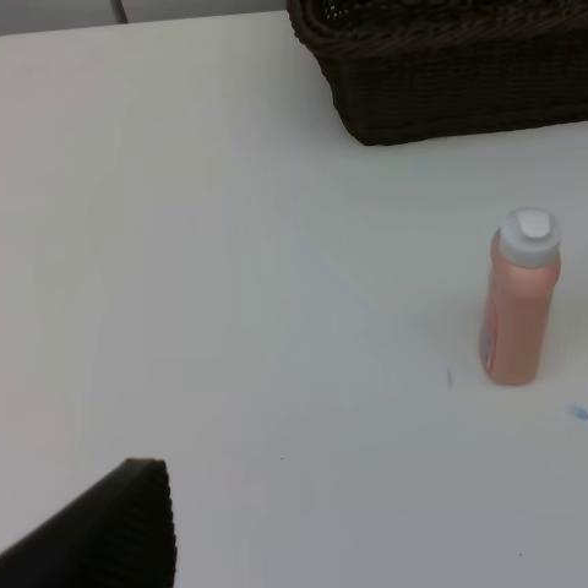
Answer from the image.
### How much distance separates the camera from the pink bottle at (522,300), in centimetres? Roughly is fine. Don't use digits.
thirty-six centimetres

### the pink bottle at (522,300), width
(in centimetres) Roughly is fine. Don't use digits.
three centimetres

